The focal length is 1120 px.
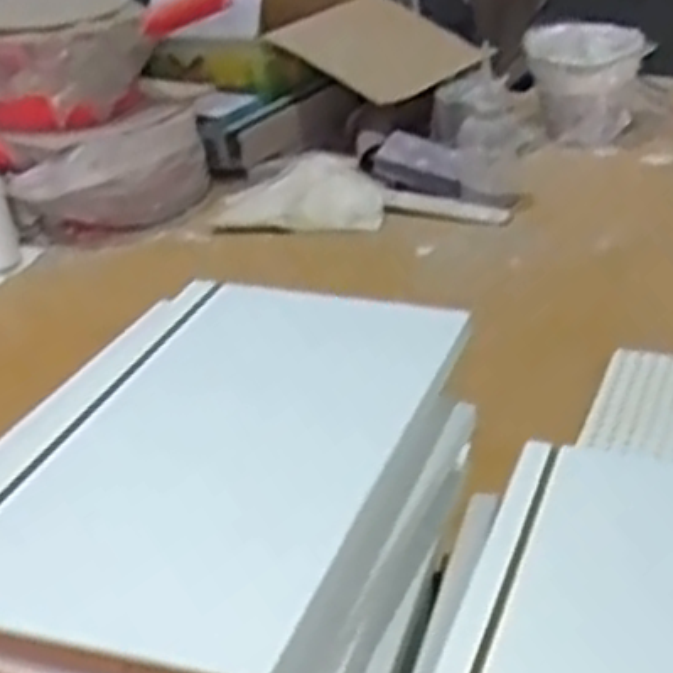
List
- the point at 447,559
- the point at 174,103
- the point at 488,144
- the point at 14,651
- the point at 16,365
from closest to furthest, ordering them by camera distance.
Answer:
the point at 14,651
the point at 447,559
the point at 16,365
the point at 488,144
the point at 174,103

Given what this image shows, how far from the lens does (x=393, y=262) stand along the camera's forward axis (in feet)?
3.72

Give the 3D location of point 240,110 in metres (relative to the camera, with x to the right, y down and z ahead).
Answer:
(-0.110, -0.260, 1.313)

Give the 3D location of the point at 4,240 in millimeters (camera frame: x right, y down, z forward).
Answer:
(-330, -95, 1146)

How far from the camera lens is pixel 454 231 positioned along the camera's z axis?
1.13 meters

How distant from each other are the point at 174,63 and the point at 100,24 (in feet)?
0.61

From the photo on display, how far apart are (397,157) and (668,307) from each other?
371 millimetres

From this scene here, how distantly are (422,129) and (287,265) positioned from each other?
0.30m

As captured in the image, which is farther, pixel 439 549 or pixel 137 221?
pixel 137 221

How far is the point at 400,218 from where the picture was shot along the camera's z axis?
46.33 inches

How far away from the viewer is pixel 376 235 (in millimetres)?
1130

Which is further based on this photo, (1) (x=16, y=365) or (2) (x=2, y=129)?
(2) (x=2, y=129)

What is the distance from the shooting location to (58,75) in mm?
1172

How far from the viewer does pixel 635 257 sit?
3.494ft

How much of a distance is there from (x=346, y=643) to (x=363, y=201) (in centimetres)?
83.5

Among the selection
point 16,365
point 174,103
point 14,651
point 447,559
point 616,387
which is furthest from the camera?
point 174,103

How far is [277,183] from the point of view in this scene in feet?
4.00

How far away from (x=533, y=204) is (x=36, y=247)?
0.53 meters

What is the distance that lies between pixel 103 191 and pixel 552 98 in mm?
515

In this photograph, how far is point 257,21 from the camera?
1.32m

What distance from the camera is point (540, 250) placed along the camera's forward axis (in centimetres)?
108.7

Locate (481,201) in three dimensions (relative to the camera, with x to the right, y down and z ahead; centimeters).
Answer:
(15.4, -14.3, 118.6)

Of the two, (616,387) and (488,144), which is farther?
(488,144)
